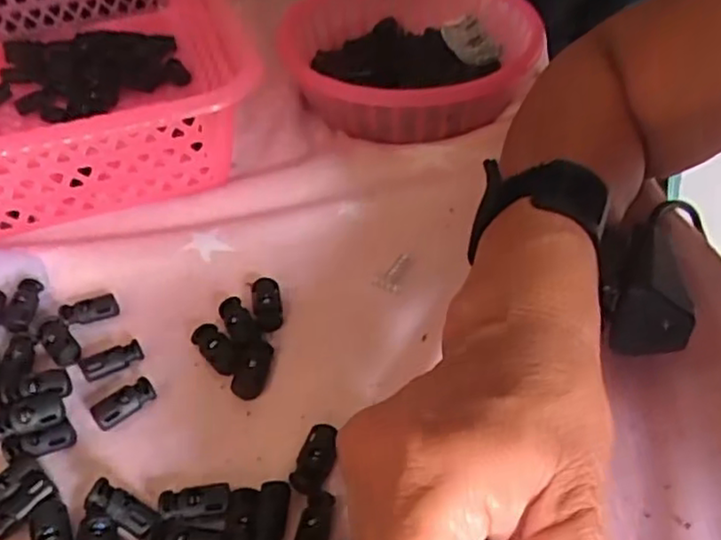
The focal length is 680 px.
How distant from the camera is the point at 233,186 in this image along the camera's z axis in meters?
0.401

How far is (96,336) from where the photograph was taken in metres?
0.332

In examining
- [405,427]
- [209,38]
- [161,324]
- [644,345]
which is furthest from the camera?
[209,38]

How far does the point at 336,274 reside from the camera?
13.94 inches

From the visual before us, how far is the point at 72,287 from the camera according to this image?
35.1 cm

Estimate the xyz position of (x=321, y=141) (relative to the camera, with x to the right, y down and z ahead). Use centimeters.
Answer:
(-2.5, -8.2, 43.3)

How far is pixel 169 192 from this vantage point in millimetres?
393

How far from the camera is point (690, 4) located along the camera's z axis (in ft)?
1.028

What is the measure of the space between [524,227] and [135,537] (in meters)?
0.195

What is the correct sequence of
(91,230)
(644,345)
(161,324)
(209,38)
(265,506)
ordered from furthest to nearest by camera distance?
(209,38) → (91,230) → (161,324) → (644,345) → (265,506)

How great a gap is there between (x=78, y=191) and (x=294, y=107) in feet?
0.478

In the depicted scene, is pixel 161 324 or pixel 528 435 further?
pixel 161 324

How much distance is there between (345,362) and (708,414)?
0.158 meters

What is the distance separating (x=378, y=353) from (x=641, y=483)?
124mm

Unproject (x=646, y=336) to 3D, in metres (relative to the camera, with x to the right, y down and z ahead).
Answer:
(0.120, 0.028, 0.284)

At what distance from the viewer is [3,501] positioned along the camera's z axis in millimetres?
266

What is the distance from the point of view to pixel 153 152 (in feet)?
1.192

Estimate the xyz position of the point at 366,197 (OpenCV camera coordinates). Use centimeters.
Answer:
(0.3, -4.2, 39.1)

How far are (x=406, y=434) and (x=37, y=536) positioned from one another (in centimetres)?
16.0

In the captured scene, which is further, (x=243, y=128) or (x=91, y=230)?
(x=243, y=128)

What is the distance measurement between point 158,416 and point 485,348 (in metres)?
0.154

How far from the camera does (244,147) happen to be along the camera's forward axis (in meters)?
0.433
